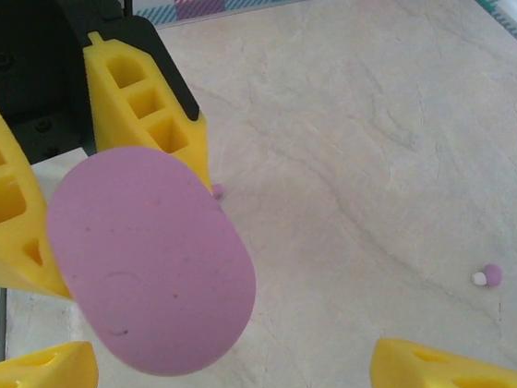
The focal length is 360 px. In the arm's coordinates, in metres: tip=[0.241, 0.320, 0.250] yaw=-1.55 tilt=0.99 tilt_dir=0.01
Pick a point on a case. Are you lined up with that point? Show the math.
Case: pixel (150, 259)
Going straight down, the gripper lands at: (233, 359)
Gap right in the picture ≈ -0.019 m
Gap up in the picture ≈ 0.017 m
Picture right, in the arm's axes = (cos(yaw), sin(yaw)) = (cos(-1.55), sin(-1.55)) = (0.021, -1.000)
Picture up, in the arm's axes = (-sin(yaw), cos(yaw)) = (1.000, 0.021)
Move = gap right × picture right + gap up × picture up = -0.019 × (0.021, -1.000) + 0.017 × (1.000, 0.021) = (0.017, 0.019) m
New position = tip + move = (0.241, 0.320) + (0.017, 0.019) = (0.258, 0.339) m
Distance to move = √(0.017² + 0.019²) = 0.025 m
Lined up (within 0.02 m)? 0.025 ≥ 0.02, so no
